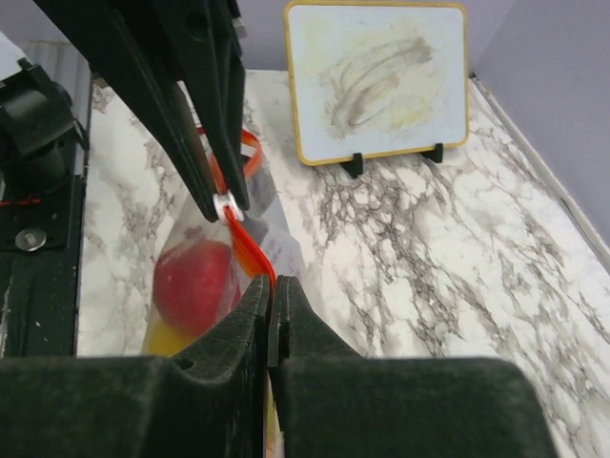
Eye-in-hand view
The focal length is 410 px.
Question: Which lies at a shorter distance from the camera: the spot at (61, 192) or the spot at (184, 351)? Reply in plain English.
Answer: That would be the spot at (184, 351).

Question: The spot at (364, 331) or the spot at (494, 35): which one is nearer the camera? Reply in plain English.
Answer: Looks like the spot at (364, 331).

Question: What distance separates the spot at (300, 289) from the camera? A rough figure will do. Reply in plain English.
Answer: Estimated at 5 inches.

